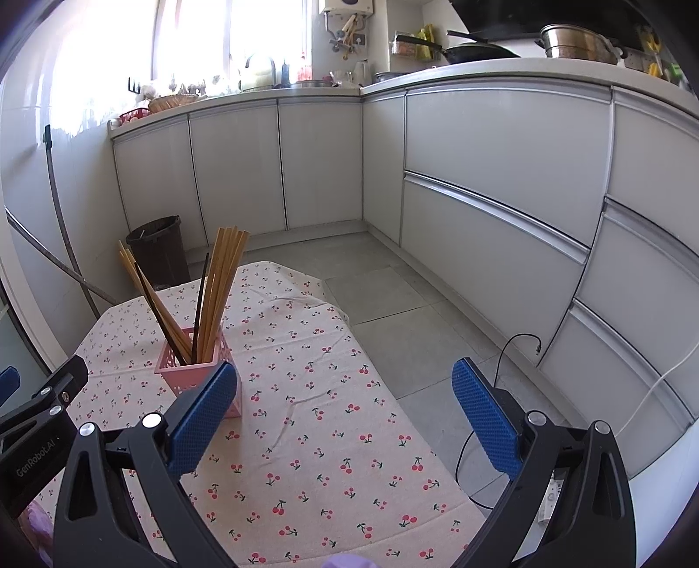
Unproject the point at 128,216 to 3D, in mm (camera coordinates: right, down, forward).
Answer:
(-1029, -342, 937)

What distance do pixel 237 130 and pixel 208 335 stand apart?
3.441 ft

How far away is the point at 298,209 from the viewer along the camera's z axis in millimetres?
1262

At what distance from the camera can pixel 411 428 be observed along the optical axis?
0.279 m

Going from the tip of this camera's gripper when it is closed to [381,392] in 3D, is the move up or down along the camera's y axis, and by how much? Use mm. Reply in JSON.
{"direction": "down", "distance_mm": 96}

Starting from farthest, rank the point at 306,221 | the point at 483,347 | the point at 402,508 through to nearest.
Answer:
the point at 306,221, the point at 483,347, the point at 402,508

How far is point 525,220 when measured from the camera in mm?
498

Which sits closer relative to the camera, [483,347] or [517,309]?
[517,309]

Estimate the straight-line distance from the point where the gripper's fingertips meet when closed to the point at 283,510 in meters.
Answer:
0.206

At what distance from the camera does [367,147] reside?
1.153 meters

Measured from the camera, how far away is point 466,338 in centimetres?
76.1

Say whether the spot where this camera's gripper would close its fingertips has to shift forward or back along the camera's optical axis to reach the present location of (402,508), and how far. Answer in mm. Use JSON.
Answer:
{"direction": "forward", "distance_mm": 67}

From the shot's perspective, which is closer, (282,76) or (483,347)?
(483,347)

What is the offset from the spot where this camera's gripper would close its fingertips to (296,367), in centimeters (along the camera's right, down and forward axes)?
(-6.9, 7.4, 23.6)

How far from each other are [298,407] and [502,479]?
0.467 metres

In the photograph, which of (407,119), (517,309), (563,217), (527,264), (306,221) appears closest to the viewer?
(563,217)

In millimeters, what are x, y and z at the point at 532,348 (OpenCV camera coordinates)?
(468, 150, 542)

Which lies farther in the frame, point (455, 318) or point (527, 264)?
point (455, 318)

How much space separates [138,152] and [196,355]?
1.141 metres

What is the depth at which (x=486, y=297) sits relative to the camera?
0.686m

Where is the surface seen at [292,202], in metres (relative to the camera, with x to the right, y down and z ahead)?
(-0.254, -0.416, 1.231)

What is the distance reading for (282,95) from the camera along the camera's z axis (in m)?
0.931

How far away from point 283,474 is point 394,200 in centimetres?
103.0

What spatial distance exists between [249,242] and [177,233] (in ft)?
1.339

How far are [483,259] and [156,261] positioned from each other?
1.132 meters

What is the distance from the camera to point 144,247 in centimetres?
81.2

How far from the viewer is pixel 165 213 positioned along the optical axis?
3.326ft
